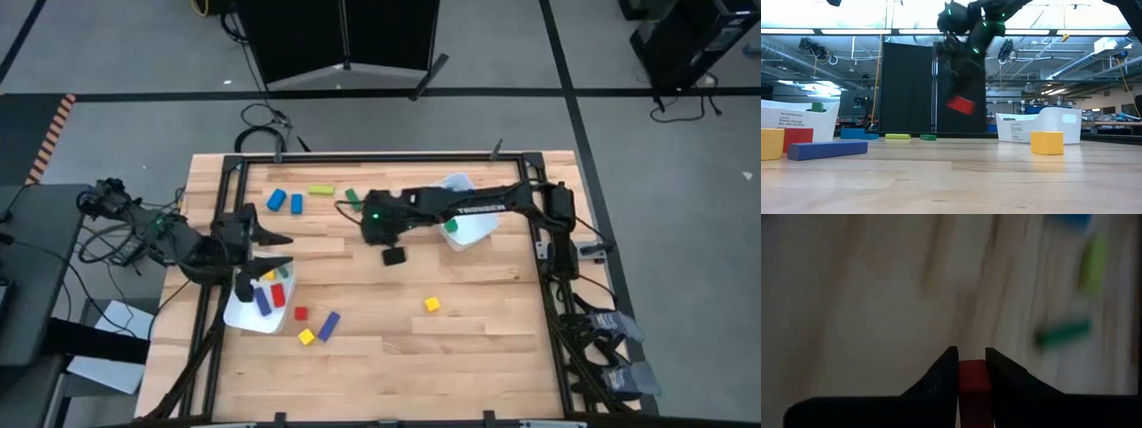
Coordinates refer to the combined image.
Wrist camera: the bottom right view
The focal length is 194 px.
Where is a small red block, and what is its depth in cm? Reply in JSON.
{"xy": [973, 386], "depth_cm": 7.7}
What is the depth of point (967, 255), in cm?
21.3
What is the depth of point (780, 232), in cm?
17.1
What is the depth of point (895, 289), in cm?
18.9
